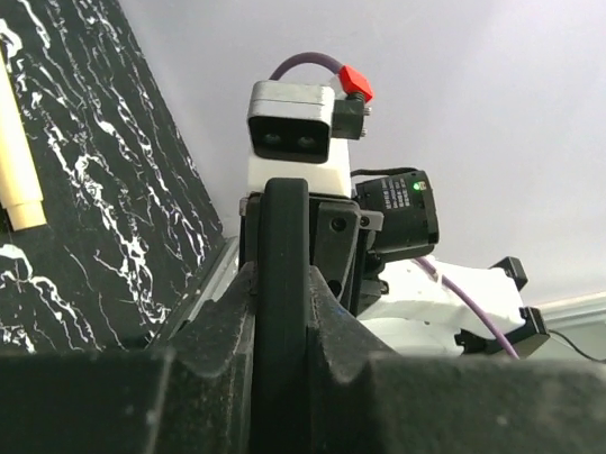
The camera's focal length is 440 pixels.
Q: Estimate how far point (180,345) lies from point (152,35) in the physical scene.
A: 703 mm
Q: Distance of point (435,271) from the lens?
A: 425 mm
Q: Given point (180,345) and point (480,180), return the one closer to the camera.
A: point (180,345)
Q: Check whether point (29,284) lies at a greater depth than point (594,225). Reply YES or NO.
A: NO
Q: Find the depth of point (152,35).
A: 667 mm
